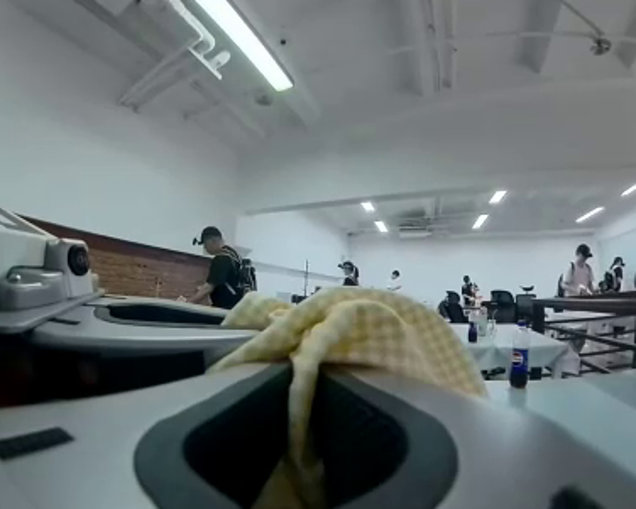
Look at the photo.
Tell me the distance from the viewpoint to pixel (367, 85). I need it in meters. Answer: 2.588 m.
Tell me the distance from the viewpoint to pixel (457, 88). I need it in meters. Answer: 2.411 m.
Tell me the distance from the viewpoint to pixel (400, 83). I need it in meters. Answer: 2.543 m.
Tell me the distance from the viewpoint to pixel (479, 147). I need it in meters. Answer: 2.362 m.
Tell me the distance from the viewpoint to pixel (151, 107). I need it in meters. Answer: 2.190 m.
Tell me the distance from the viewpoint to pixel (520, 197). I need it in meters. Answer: 4.581 m.
